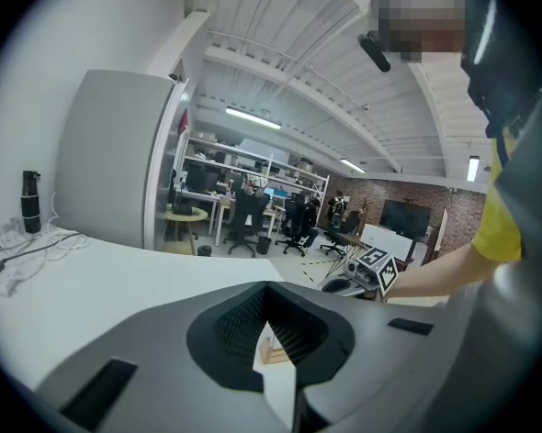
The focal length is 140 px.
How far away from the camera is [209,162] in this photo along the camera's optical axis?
2.790 m

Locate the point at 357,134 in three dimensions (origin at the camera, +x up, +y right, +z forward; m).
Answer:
(1.690, 1.808, 2.354)

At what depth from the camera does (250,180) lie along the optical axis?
1.805m

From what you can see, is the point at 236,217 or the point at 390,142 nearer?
the point at 236,217

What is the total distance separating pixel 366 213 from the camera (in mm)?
4184

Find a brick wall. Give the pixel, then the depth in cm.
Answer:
(379,200), 383.8 cm

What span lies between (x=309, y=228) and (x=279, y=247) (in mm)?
718

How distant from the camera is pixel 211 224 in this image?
2.583m

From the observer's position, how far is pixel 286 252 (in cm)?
264.3

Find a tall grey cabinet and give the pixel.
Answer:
[113, 160]

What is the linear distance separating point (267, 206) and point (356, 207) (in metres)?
3.644

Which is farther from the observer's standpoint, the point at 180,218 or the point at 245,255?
the point at 245,255

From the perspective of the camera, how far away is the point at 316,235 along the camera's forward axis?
2.907 meters

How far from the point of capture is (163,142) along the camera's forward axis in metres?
0.453

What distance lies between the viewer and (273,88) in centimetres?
194.7

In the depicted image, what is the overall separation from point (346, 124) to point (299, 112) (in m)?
1.054

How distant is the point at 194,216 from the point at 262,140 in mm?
3232

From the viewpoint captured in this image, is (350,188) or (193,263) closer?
(193,263)

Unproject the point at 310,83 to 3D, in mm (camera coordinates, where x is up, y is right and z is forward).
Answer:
(2076, 621, 1624)
